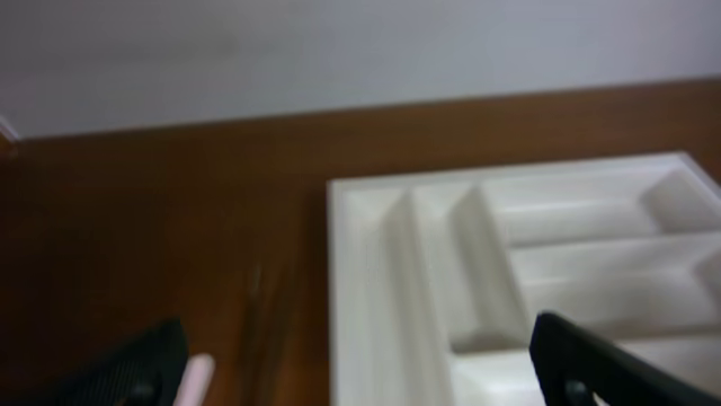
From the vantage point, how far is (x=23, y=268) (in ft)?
1.44

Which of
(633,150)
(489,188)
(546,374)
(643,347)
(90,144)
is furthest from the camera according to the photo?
(90,144)

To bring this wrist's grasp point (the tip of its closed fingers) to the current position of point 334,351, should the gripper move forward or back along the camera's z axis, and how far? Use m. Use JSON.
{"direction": "forward", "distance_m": 0.213}

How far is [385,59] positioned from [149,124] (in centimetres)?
41.6

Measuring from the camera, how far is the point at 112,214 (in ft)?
1.61

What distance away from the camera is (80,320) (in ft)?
1.28

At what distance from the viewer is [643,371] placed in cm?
6.3

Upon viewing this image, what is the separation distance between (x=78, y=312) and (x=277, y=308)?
0.22 m

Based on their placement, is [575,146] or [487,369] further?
[575,146]

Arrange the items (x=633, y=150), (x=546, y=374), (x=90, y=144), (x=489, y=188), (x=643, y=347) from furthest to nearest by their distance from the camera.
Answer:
(x=90, y=144) → (x=633, y=150) → (x=489, y=188) → (x=643, y=347) → (x=546, y=374)

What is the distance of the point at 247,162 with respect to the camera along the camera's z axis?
1.796 feet

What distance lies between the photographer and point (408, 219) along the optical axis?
424 mm

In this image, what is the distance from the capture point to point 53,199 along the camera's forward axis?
0.52 m

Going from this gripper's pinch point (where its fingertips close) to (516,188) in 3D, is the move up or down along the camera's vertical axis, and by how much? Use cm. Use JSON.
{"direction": "up", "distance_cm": 5.3}

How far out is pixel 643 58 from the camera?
0.61m

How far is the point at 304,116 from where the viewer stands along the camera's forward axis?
0.62m

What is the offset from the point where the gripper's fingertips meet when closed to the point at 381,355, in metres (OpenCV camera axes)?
(0.020, 0.112, 0.256)

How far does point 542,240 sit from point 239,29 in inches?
19.51

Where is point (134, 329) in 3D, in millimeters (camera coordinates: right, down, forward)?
(-239, 132, 382)

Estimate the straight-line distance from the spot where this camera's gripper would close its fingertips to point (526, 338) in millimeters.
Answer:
287

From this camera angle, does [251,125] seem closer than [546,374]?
No

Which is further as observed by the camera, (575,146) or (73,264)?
(575,146)

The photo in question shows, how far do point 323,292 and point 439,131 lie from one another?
1.049 ft

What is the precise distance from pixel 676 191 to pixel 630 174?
57 mm

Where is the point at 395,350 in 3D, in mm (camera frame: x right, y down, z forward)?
(34, 142, 355)

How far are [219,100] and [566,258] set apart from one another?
55.0cm

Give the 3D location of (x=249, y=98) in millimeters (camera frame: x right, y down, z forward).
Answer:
(-185, -175, 604)
